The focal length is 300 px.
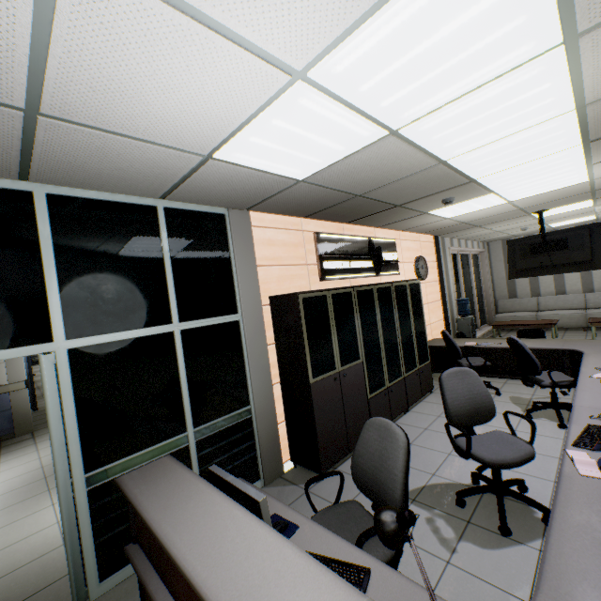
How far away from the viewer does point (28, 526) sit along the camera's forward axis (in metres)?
3.38

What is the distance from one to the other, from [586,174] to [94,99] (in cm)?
551

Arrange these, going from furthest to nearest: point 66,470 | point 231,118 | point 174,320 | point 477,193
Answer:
1. point 477,193
2. point 174,320
3. point 66,470
4. point 231,118

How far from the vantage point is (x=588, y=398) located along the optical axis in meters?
3.00

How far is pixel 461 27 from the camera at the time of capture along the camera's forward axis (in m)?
1.39

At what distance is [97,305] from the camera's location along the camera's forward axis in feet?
8.43

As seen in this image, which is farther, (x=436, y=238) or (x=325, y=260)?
(x=436, y=238)

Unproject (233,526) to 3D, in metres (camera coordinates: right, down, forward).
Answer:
(-0.29, 0.98, 1.31)

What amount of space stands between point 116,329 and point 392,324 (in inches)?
152

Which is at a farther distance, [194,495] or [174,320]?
[174,320]

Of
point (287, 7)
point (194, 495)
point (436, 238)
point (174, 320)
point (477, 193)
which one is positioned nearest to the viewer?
point (287, 7)

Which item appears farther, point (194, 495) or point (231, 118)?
point (231, 118)

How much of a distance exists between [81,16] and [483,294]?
12536 mm

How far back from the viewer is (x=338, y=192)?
346 cm

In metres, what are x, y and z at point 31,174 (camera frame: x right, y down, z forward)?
(-1.95, -0.91, 2.18)

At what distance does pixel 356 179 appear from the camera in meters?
3.13

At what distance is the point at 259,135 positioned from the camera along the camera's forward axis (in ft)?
6.77

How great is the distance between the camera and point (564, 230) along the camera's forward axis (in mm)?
5773

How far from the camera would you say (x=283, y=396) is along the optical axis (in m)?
3.82

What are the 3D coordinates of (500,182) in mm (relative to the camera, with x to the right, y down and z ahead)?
(2582, -1525, 3889)

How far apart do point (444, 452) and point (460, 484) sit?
2.06 ft

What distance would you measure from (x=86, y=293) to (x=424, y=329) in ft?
17.4

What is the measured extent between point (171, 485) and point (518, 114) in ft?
11.2
